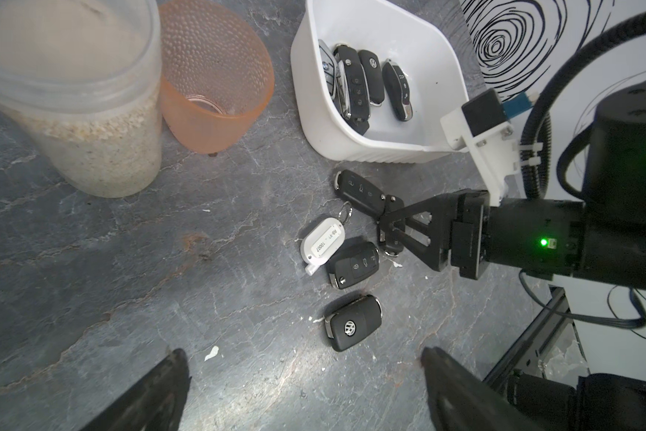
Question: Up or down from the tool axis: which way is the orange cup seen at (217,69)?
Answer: Up

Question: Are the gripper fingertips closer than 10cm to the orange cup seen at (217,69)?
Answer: Nope

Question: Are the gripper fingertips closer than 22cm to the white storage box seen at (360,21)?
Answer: Nope

